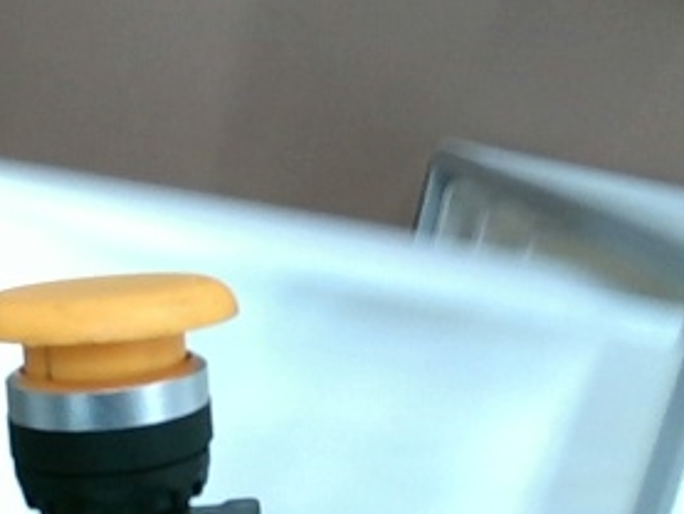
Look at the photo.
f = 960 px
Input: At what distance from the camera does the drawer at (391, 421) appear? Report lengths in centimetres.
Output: 27.1
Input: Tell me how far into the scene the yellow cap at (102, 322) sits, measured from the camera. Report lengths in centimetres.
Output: 12.8
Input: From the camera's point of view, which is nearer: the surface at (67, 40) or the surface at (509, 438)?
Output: surface at (509, 438)
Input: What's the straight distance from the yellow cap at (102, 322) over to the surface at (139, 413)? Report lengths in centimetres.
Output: 1.3
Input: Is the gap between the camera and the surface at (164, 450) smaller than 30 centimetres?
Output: yes
